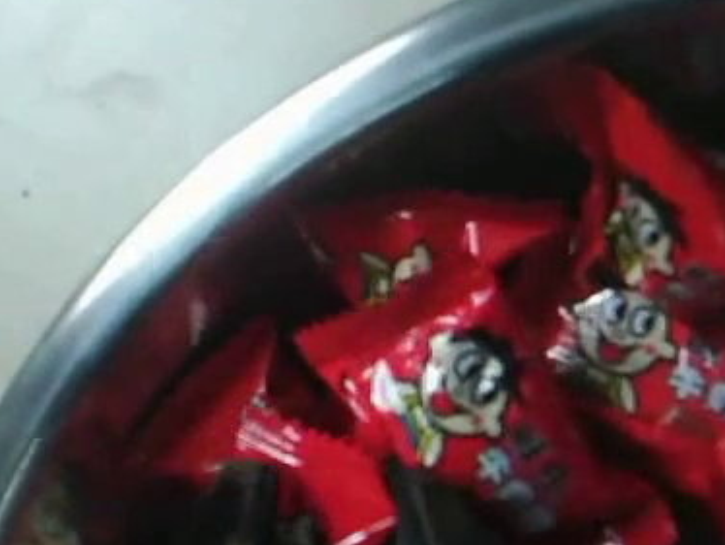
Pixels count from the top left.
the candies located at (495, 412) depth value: 10.9 centimetres
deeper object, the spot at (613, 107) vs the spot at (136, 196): The spot at (136, 196)
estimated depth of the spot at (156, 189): 15.5 centimetres
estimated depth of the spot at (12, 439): 11.9 centimetres
